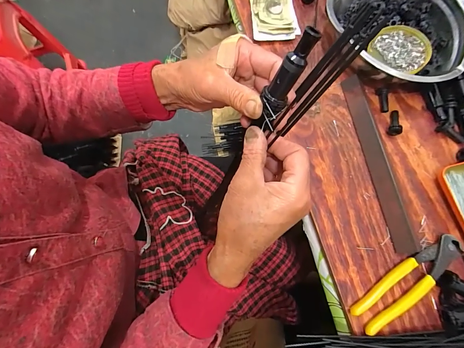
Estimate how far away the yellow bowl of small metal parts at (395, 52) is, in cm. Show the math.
Edge pixels: (378, 33), (428, 62)
Real span across the view ~ 8.7 cm
Apparent span = sqrt((428 - 378)**2 + (62 - 33)**2) = 58 px
Focal length ~ 260 px
Depth = focal length * real span / apparent span = 260 * 8.7 / 58 = 39.0 cm
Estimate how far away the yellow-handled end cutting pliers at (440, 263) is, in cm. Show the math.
Edge pixels: (364, 330), (460, 246)
Real span across the view ~ 16.0 cm
Apparent span = sqrt((460 - 364)**2 + (330 - 246)**2) = 128 px
Depth = focal length * real span / apparent span = 260 * 16.0 / 128 = 32.5 cm
